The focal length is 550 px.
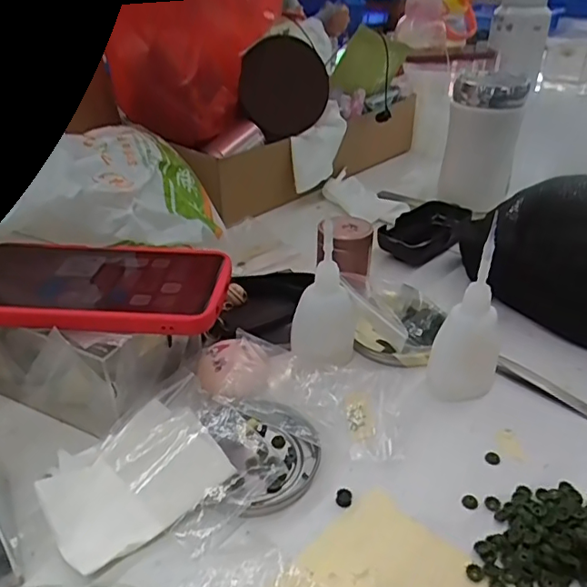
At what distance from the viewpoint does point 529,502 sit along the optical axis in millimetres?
292

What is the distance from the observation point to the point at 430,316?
40.5cm

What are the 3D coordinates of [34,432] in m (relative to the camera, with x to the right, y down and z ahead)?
(-0.161, 0.087, 0.341)

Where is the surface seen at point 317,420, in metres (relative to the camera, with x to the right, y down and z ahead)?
(0.015, 0.079, 0.340)

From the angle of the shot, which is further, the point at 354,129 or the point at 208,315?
the point at 354,129

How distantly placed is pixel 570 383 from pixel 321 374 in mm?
171

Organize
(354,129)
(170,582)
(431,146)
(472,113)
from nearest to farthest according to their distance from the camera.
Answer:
(170,582) → (472,113) → (354,129) → (431,146)

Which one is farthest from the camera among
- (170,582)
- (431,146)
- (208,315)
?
(431,146)

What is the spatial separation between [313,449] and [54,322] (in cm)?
16.4

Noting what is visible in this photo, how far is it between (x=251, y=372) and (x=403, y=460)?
10.9 cm

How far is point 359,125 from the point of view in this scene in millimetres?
688

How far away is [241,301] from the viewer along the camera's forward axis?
432 millimetres

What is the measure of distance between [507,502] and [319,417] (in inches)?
4.55

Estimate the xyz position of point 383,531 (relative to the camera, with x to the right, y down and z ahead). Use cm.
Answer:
(4.7, 12.4, 28.7)

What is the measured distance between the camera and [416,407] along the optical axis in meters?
0.351

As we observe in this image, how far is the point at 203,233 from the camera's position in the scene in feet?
1.431

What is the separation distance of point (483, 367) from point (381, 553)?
163 millimetres

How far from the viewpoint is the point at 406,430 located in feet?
1.096

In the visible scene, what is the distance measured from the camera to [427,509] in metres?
0.296

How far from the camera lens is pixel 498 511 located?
0.294 metres

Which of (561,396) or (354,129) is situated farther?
(354,129)

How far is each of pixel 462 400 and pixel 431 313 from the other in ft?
0.226

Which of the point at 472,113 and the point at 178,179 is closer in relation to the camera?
the point at 178,179
